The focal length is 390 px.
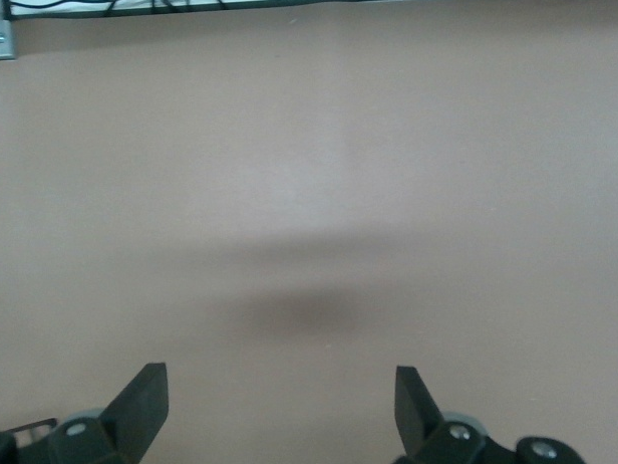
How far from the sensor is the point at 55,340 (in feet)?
1.592

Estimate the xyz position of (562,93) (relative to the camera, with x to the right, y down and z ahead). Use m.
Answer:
(0.311, -0.169, 0.471)

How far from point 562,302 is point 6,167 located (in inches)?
27.96

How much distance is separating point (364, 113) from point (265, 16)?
0.166 meters

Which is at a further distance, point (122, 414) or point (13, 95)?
point (13, 95)

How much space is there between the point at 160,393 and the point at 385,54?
1.472ft

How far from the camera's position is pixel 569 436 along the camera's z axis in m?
0.495

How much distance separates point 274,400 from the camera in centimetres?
49.1

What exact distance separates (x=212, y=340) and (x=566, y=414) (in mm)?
463

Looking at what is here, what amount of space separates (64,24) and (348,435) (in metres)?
0.613

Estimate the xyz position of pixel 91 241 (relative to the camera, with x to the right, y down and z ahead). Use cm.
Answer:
(-26.9, 1.2, 47.8)

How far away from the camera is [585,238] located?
48.1cm

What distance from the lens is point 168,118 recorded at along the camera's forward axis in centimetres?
46.9

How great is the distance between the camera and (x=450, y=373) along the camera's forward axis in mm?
490

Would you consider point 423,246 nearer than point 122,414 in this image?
No

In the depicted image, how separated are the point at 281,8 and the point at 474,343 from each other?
476 millimetres

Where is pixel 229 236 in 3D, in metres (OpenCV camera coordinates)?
(-0.098, 0.006, 0.479)

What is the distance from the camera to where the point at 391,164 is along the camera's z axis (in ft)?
1.557

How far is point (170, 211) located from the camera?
476 millimetres

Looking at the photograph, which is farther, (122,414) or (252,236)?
(252,236)

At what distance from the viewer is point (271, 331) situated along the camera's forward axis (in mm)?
486
